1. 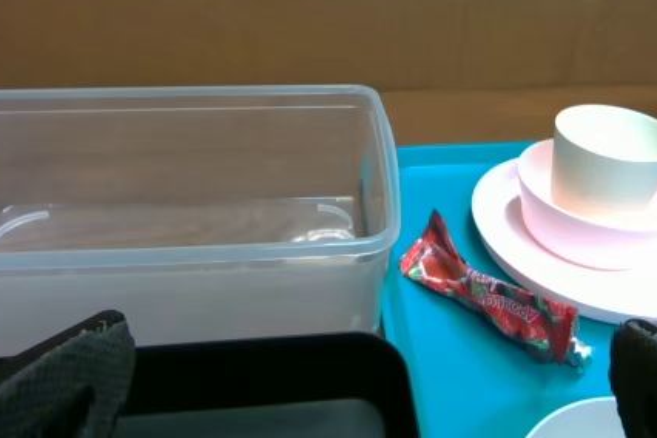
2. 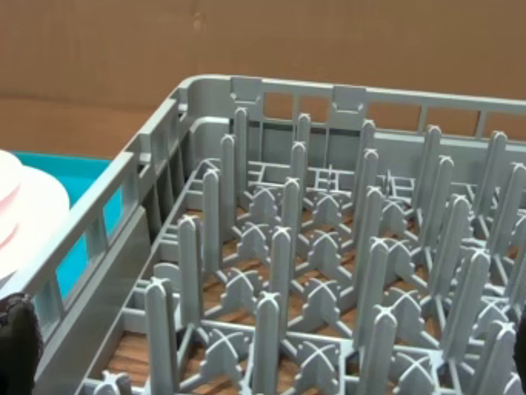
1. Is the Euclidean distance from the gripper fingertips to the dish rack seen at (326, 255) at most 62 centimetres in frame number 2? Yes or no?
Yes.
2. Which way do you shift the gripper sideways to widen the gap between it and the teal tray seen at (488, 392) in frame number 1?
Left.
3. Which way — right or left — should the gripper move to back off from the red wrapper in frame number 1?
Left.
